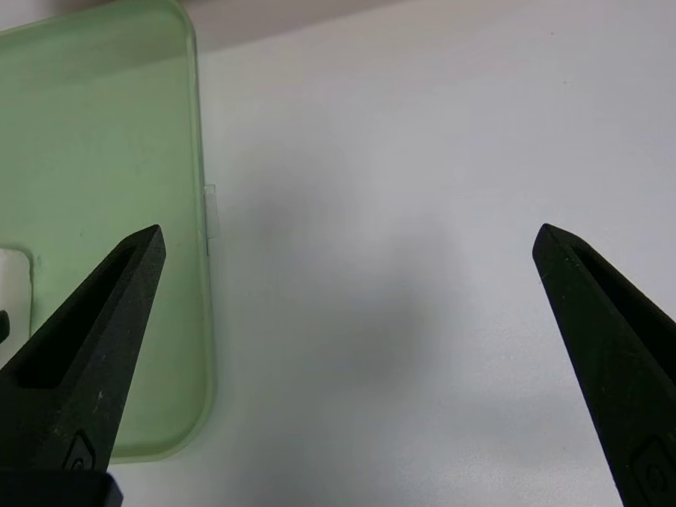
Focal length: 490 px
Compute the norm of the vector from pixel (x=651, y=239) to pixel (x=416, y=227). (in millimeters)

105 millimeters

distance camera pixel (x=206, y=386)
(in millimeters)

241 millimeters

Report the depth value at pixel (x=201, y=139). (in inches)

11 inches

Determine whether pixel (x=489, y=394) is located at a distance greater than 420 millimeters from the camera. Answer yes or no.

no

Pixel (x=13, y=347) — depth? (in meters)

0.25 meters

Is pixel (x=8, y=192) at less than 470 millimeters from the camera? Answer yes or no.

yes

